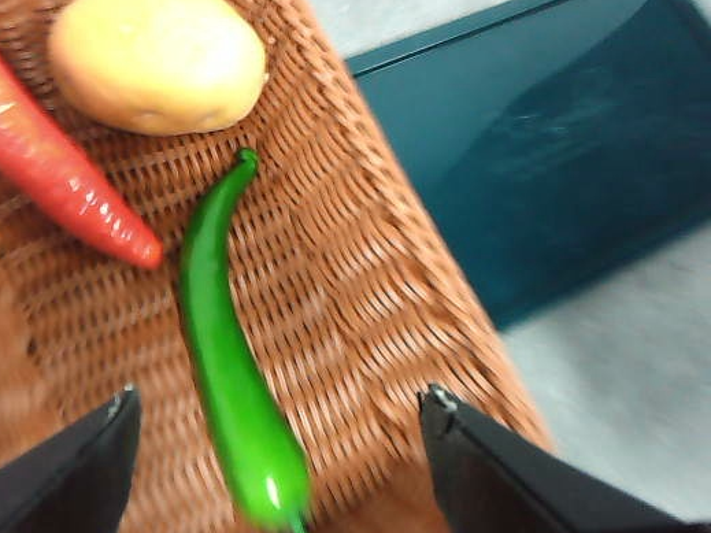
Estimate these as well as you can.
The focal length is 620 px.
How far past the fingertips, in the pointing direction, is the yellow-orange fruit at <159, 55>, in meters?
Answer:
Approx. 0.148 meters
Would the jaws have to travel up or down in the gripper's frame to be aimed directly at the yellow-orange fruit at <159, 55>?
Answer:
Up
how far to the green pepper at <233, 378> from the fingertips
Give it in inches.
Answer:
Approx. 4.2 inches
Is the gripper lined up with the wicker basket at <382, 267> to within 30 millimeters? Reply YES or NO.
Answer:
NO
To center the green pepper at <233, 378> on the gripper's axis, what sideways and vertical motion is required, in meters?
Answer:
Left 0.019 meters, then down 0.046 meters
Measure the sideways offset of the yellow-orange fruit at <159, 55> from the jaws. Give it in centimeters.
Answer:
Left 4.9 centimeters
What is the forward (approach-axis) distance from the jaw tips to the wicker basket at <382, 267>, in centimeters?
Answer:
Approx. 12.9 centimeters
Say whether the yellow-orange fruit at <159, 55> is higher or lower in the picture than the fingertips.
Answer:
Higher
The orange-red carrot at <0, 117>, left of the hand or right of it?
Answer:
Left
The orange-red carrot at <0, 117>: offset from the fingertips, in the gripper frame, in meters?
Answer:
Left 0.106 meters, then up 0.047 meters, then forward 0.126 meters
